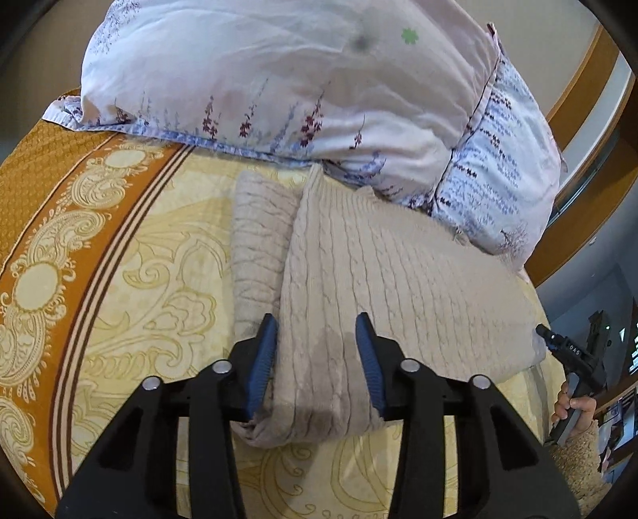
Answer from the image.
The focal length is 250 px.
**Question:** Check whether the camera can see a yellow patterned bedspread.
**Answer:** yep

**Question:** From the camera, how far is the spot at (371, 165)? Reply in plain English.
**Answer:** The depth at the spot at (371, 165) is 0.272 m.

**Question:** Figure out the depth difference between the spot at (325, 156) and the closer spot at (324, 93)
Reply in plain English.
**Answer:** With the spot at (324, 93) set to zero depth, the spot at (325, 156) sits at 0.058 m.

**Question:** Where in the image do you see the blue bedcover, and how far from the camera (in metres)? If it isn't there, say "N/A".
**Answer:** N/A

